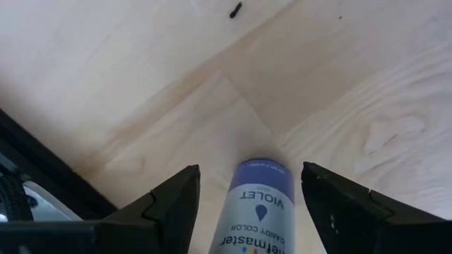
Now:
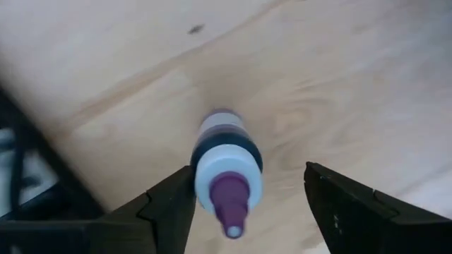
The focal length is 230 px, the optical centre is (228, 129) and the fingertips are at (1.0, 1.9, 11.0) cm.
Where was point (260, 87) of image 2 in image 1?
[347, 86]
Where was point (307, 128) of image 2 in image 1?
[424, 138]
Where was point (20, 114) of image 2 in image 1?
[44, 150]
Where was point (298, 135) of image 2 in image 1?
[408, 149]
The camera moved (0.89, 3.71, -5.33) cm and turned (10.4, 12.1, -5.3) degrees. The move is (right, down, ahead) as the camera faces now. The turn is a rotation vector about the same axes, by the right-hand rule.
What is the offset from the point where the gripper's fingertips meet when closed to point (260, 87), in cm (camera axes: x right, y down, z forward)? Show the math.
In image 1: (347, 86)
Lens distortion: small
Corrected for the turn = (347, 86) rotated by (-10.4, -12.1, 5.3) degrees = (291, 138)
Shift in y = 138 - 87 = 51 px
Pixels from centre = 138 - 129 = 9 px
Depth = (focal length × move down - pixels from centre × move ahead) / shift = (230 × 3.71 - 9 × (-5.33)) / 51 = (853.3 - (-47.97)) / 51 = 901.27 / 51 = 17.7 cm
Right of the camera = (x - centre x) × depth / focal length = (260 - 228) × 17.7 / 230 = 2.5 cm
Down from the camera = (y - centre y) × depth / focal length = (87 - 129) × 17.7 / 230 = -3.2 cm
Offset = (right, down, depth) - fingertips = (2.5, -3.2, 17.7) - (1.0, 1.9, 11.0) = (1.5, -5.1, 6.7) cm
Between the fingers? no
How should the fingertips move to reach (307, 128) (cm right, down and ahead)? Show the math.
In image 1: (424, 138)
Lens distortion: small
Corrected for the turn = (424, 138) rotated by (-10.4, -12.1, 5.3) degrees = (353, 191)
Shift in y = 191 - 128 = 63 px
Pixels from centre = 191 - 129 = 62 px
Depth = (focal length × move down - pixels from centre × move ahead) / shift = (230 × 3.71 - 62 × (-5.33)) / 63 = (853.3 - (-330.46)) / 63 = 1183.76 / 63 = 18.8 cm
Right of the camera = (x - centre x) × depth / focal length = (307 - 228) × 18.8 / 230 = 6.5 cm
Down from the camera = (y - centre y) × depth / focal length = (128 - 129) × 18.8 / 230 = -0.1 cm
Offset = (right, down, depth) - fingertips = (6.5, -0.1, 18.8) - (1.0, 1.9, 11.0) = (5.5, -2.0, 7.8) cm
Between the fingers? no
